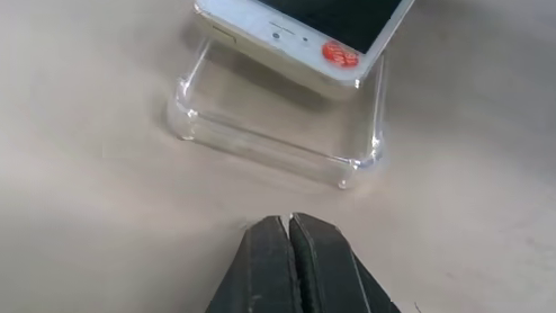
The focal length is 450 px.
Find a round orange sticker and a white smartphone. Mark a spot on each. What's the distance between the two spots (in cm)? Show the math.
Round orange sticker: pixel (334, 53), depth ≈ 11.8 cm
White smartphone: pixel (312, 9), depth ≈ 12.7 cm
Gap in the image plane ≈ 1.7 cm
Depth gap = 12.7 - 11.8 = 0.9 cm
Straight-line distance = √(gap in the image plane² + depth gap²) = √(1.7² + 0.9²) = 1.9 cm
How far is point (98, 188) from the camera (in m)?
0.106
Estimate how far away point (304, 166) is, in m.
0.119
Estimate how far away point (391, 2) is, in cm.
13.6
